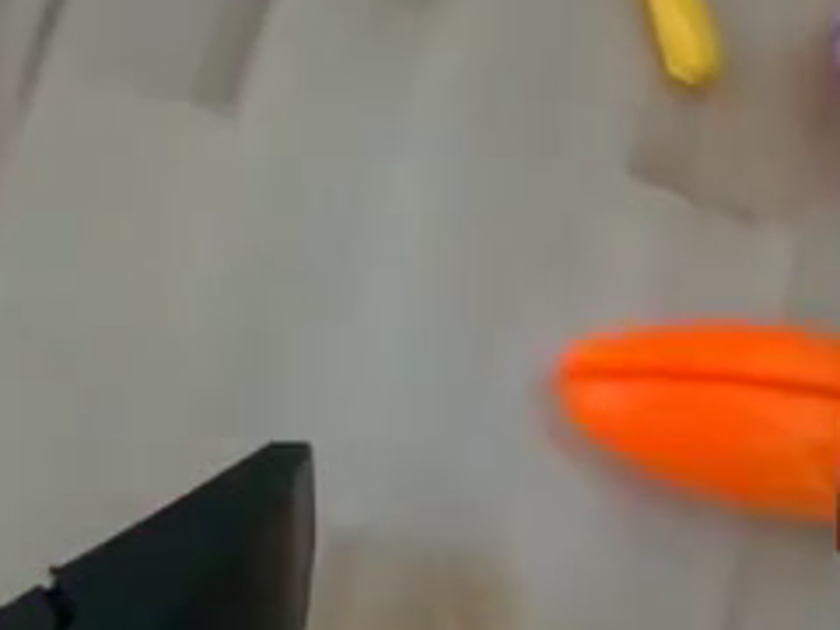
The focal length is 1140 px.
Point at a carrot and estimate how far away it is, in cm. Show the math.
Pixel: (750, 414)
Endpoints: (781, 517), (799, 332)
Span in pixels = √((799 - 781)² + (517 - 332)²) = 186 px
Physical span ≈ 3.7 cm
Depth = focal length × physical span / span in pixels = 1140 × 3.7 / 186 = 22.7 cm
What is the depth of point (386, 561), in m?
0.232
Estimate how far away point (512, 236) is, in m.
0.251
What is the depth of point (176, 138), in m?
0.246
